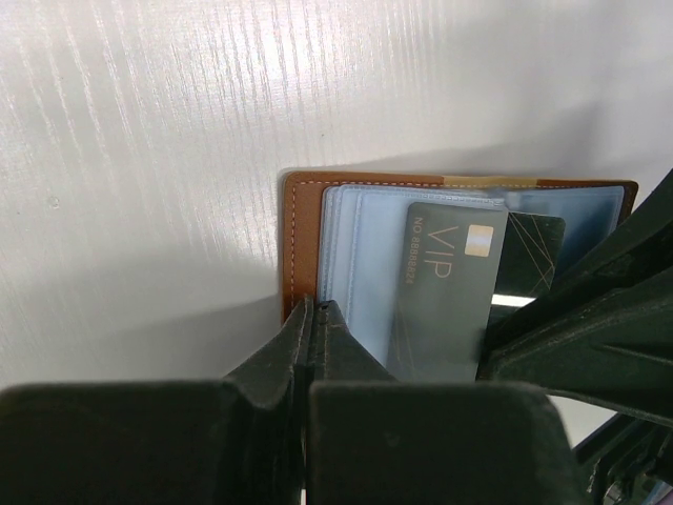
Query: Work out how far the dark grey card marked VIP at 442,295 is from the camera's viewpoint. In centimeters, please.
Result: about 15.0 cm
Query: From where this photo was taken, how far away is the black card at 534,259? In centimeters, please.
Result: about 14.8 cm
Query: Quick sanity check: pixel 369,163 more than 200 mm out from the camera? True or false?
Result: false
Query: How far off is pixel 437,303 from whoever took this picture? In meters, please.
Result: about 0.151 m
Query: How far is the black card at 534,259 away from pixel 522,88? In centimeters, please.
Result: about 8.1 cm
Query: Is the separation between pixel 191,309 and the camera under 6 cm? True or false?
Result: false
